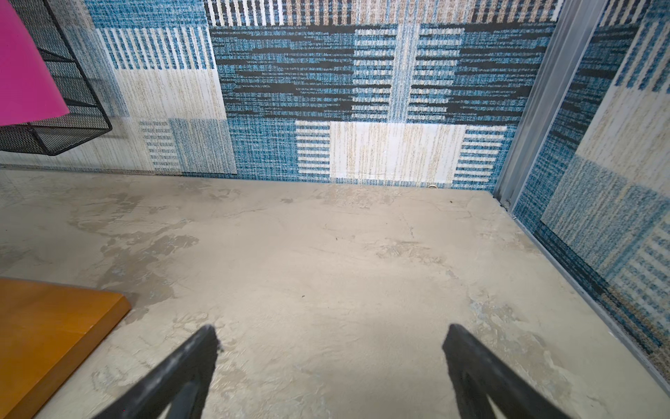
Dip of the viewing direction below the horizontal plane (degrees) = 33°
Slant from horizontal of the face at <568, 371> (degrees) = 0°
